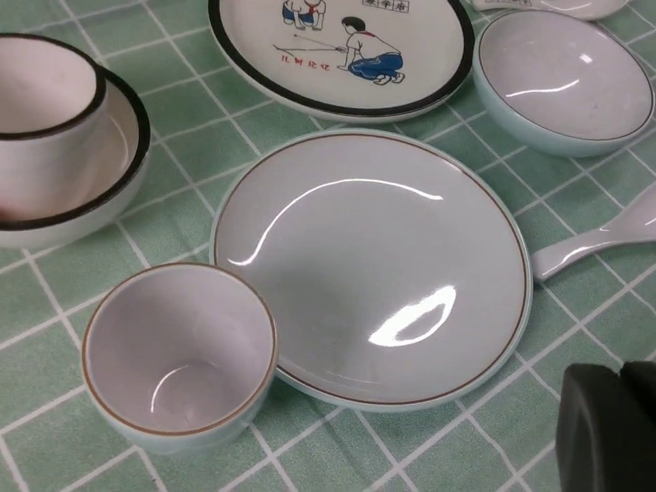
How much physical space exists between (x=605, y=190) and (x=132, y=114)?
1.015ft

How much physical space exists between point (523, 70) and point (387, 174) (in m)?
0.155

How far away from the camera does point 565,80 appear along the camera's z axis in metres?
0.455

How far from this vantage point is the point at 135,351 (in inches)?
11.01

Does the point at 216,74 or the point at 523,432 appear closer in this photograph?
the point at 523,432

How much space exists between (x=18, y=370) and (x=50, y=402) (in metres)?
0.023

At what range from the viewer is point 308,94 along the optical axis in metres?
0.419

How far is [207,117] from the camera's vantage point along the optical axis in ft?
1.330

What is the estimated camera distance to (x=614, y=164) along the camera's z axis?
436 millimetres

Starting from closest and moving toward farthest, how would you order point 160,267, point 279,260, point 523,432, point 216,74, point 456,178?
1. point 160,267
2. point 523,432
3. point 279,260
4. point 456,178
5. point 216,74

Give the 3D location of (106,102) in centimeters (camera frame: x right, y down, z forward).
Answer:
(-10.4, -6.8, 30.3)

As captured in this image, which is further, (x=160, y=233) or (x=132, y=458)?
(x=160, y=233)

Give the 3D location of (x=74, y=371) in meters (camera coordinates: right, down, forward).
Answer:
(-0.121, 0.061, 0.308)

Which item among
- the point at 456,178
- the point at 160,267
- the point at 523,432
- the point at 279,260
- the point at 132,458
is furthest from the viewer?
the point at 456,178

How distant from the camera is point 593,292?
372 millimetres

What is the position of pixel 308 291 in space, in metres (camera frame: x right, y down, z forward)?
(-0.011, 0.025, 0.339)

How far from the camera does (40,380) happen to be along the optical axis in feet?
0.997

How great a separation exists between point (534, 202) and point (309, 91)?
16.9cm

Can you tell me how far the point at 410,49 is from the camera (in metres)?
0.461

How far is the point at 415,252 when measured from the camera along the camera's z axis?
36.4 centimetres

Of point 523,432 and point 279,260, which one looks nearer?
point 523,432

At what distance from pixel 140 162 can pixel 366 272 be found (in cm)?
13.3

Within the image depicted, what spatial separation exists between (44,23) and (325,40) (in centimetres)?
18.7
